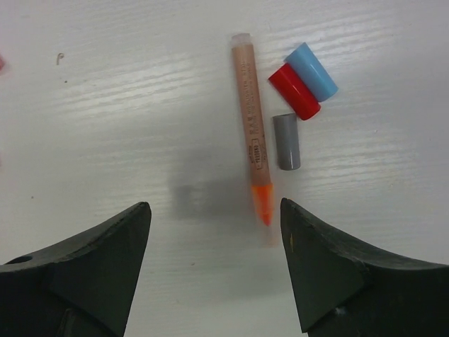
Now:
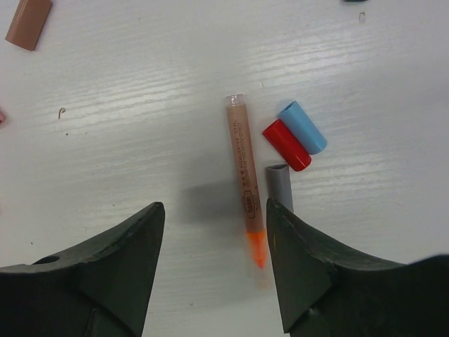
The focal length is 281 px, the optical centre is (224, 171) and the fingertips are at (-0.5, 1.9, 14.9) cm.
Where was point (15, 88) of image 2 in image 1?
[13, 32]
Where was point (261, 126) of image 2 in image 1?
[269, 72]
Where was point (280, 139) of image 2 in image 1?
[287, 83]
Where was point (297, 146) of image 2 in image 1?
[306, 92]
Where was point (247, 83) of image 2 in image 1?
[254, 24]
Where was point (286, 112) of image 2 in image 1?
[294, 54]
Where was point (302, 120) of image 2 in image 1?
[311, 63]
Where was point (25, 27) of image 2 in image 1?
out of view
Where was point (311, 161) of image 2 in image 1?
[320, 108]
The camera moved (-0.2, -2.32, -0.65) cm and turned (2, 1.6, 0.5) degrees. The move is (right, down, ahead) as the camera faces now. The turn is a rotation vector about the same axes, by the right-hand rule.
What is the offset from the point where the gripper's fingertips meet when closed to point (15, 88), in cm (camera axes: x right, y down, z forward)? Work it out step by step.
Same point in image 1: (13, 32)
Lens distortion: small
Corrected for the turn = (13, 32) rotated by (-2, -1.6, -0.5) degrees = (3, 43)
Shift in y = 43 − 88 = -45 px
Pixels from centre = 43 − 171 = -128 px
Depth = (focal length × move down − pixels from centre × move ahead) ÷ shift = (281 × (-2.32) − (-128) × (-0.65)) ÷ (-45) = (-651.92 − 83.2) ÷ (-45) = -735.12 ÷ (-45) = 16.3 cm
Right of the camera ≈ -12.3 cm
Down from the camera ≈ -4.9 cm
From the fingertips = (right, down, depth) − fingertips = (-12.3, -4.9, 16.3) − (-0.5, 1.9, 14.9) = (-11.8, -6.8, 1.4) cm
Between the fingers? no
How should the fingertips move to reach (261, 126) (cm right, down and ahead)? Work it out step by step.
Same point in image 1: (269, 72)
Lens distortion: small
Corrected for the turn = (269, 72) rotated by (-2, -1.6, -0.5) degrees = (260, 83)
Shift in y = 83 − 126 = -43 px
Pixels from centre = 83 − 171 = -88 px
Depth = (focal length × move down − pixels from centre × move ahead) ÷ shift = (281 × (-2.32) − (-88) × (-0.65)) ÷ (-43) = (-651.92 − 57.2) ÷ (-43) = -709.12 ÷ (-43) = 16.5 cm
Right of the camera = (x − centre x) × depth ÷ focal length = (261 − 224) × 16.5 ÷ 281 = 2.2 cm
Down from the camera = (y − centre y) × depth ÷ focal length = (126 − 171) × 16.5 ÷ 281 = -2.6 cm
From the fingertips = (right, down, depth) − fingertips = (2.2, -2.6, 16.5) − (-0.5, 1.9, 14.9) = (2.7, -4.5, 1.6) cm
Between the fingers? no
